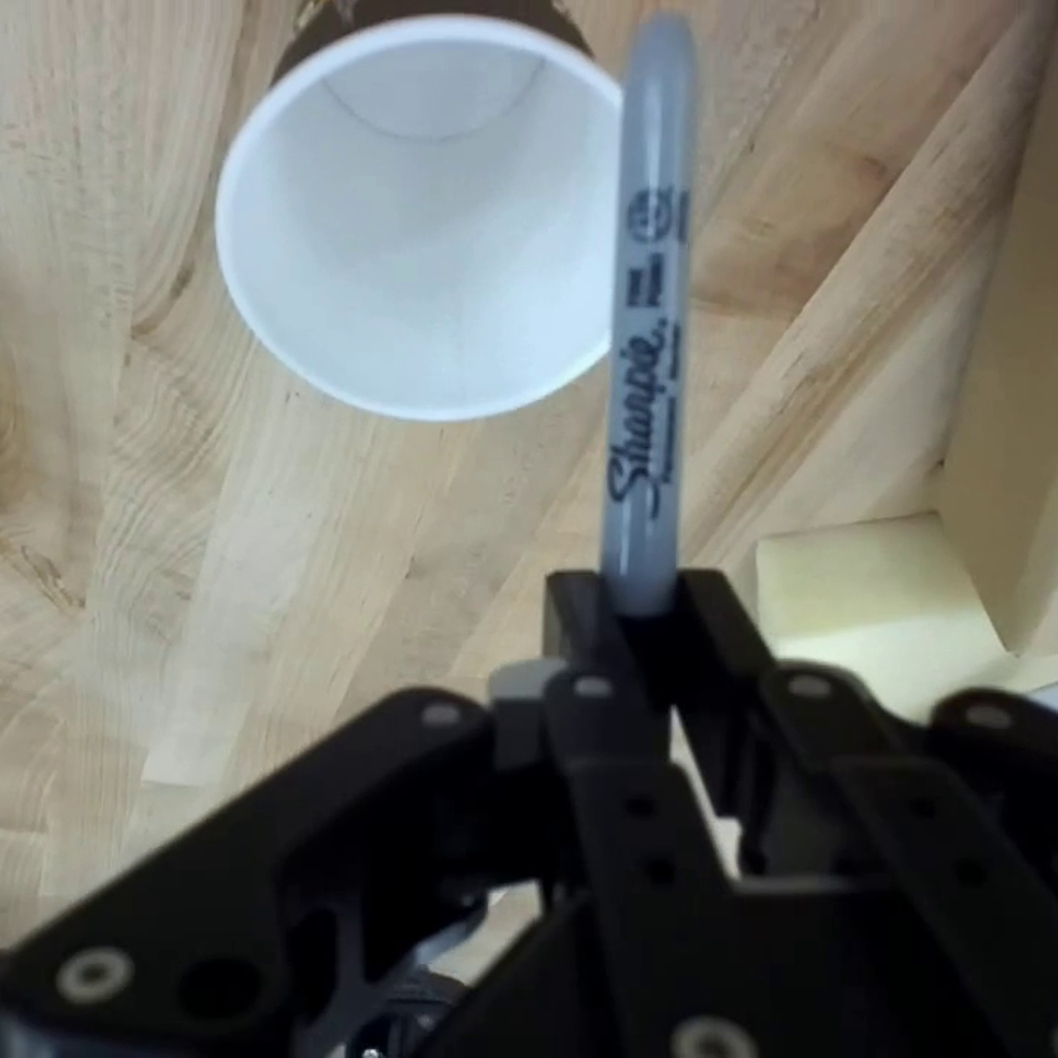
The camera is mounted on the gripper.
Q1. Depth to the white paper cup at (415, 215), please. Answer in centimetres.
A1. ~28.8 cm.

